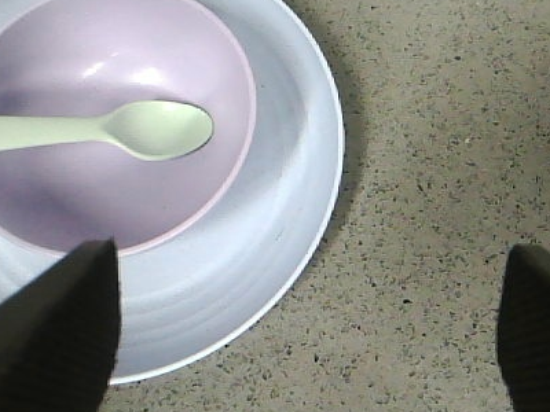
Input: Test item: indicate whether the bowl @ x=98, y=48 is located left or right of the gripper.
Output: Left
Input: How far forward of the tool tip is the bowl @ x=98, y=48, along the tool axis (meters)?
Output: Roughly 0.238m
